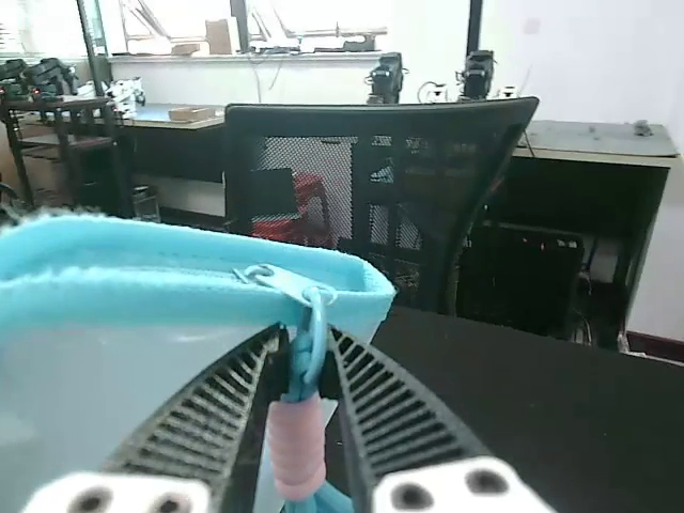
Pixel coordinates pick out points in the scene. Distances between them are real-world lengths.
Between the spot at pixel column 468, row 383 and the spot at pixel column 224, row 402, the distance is 12 inches.
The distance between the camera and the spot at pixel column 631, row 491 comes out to 11 inches.
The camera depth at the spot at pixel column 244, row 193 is 28 inches.
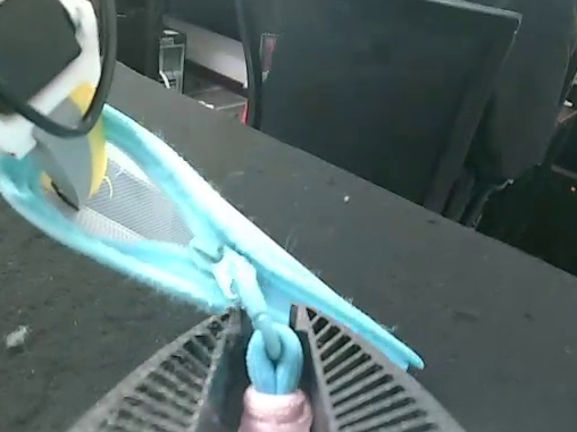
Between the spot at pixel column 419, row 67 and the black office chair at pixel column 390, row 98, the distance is 2 inches.
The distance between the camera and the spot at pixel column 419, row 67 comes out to 24 inches.
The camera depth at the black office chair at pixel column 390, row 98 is 25 inches.
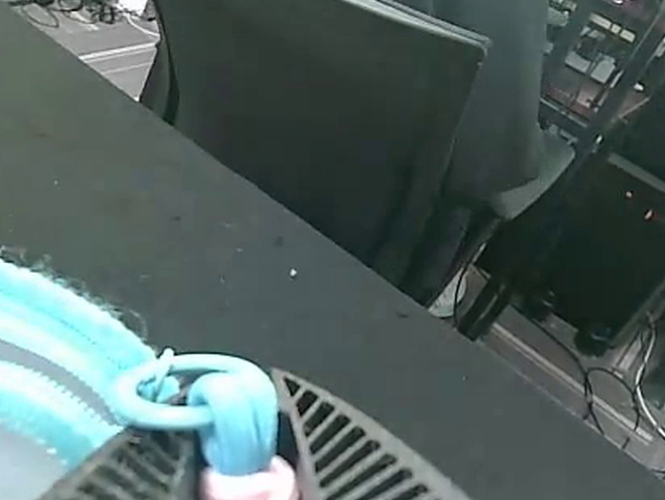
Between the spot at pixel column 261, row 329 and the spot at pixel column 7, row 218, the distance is 7 inches.
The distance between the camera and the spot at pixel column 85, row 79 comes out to 23 inches.
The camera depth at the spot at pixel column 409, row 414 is 17 inches.
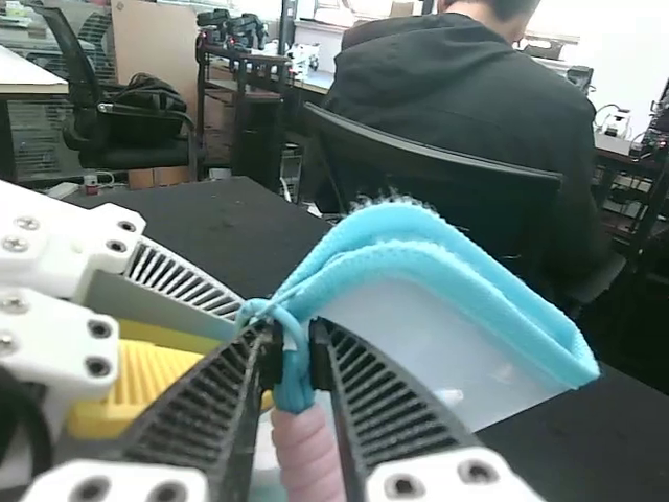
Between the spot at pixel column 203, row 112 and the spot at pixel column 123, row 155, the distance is 23 inches.
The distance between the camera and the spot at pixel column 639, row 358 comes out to 52 inches.
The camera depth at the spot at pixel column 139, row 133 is 75 inches.
